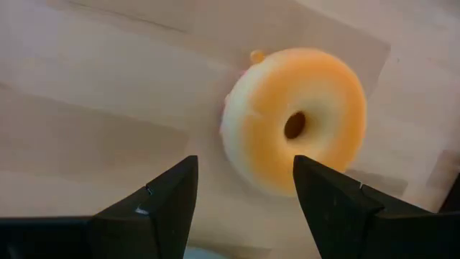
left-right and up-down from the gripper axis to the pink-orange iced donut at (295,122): right by 3.2 cm, up by 0.6 cm
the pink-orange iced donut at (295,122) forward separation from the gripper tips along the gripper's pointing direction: 4.6 cm
